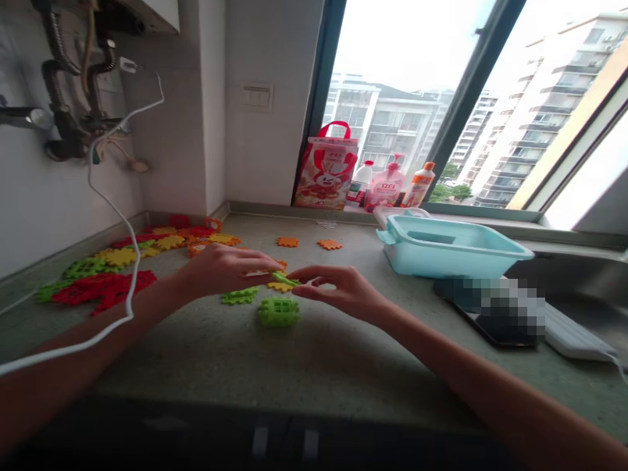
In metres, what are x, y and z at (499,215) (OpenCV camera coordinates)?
(0.711, -0.116, 1.040)

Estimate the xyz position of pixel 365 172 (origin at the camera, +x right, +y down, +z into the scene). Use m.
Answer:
(0.177, -0.301, 0.857)

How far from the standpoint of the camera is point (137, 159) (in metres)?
0.502

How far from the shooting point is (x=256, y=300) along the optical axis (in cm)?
41.3

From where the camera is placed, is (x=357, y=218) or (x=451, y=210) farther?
(x=451, y=210)

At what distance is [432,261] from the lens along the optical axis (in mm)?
525

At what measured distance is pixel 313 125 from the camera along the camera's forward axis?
2.344 ft

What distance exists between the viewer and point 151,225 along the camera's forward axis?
59.9 cm

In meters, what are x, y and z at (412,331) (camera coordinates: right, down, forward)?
(0.112, 0.148, 0.324)

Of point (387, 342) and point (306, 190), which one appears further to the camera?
point (306, 190)

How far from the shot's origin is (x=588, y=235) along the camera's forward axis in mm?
927

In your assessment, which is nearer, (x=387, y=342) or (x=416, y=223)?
(x=387, y=342)

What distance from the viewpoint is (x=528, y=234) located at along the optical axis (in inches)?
36.35

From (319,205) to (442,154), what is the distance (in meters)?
0.440

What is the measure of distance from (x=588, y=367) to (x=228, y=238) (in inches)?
26.16

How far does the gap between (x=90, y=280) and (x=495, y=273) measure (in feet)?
2.463

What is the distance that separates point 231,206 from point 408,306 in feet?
1.998

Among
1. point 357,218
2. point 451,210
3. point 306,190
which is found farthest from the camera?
point 451,210

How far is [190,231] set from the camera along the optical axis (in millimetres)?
588

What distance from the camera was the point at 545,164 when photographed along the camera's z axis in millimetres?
999

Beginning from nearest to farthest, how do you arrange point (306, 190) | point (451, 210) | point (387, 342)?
point (387, 342) < point (306, 190) < point (451, 210)

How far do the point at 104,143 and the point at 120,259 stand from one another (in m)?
0.292

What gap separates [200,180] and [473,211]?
1.054m
